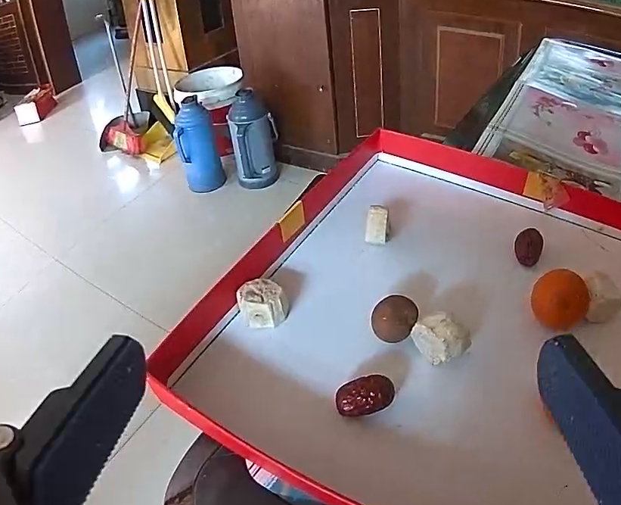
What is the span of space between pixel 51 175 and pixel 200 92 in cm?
91.5

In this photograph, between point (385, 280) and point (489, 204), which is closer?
point (385, 280)

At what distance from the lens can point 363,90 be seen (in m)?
1.545

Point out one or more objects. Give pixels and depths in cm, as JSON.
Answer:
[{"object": "brown round fruit", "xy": [395, 316], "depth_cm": 23.3}, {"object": "red-rimmed white tray", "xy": [485, 166], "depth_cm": 32.8}]

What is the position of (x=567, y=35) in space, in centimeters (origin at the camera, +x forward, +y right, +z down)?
(110.4, 75.3, -62.5)

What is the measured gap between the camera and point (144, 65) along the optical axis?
2.001 m

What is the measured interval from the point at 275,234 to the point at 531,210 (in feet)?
0.624

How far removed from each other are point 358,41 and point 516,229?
1.311m

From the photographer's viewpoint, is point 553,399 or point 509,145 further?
point 509,145

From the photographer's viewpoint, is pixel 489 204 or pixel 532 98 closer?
pixel 489 204

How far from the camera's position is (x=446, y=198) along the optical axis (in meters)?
0.331

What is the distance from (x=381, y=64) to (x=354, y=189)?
4.276ft

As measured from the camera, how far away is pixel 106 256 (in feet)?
5.011

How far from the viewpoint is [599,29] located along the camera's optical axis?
1.033 meters

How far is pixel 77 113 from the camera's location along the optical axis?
260.4cm

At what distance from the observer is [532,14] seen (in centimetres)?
112.4

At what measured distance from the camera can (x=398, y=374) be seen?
9.04 inches

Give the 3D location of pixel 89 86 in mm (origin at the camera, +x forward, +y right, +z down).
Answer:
(2981, -1640, -1168)
